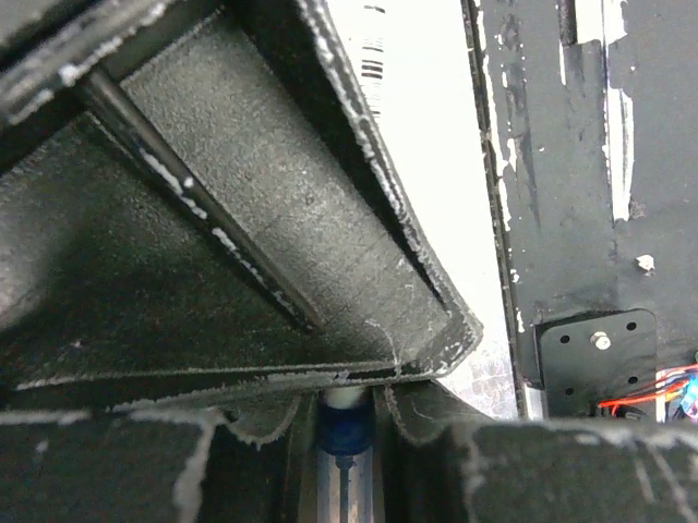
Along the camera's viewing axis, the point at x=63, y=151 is 2.0 in out.
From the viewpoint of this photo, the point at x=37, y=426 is 1.4 in away.
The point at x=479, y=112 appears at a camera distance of 9.9 in.
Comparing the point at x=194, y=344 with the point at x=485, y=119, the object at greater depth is the point at x=485, y=119.
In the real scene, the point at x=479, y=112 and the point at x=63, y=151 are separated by 9.2 in, point to point.
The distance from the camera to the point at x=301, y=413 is 3.0 in.
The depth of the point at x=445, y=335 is 3.5 in.
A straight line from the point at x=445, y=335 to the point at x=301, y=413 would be 1.2 in long.
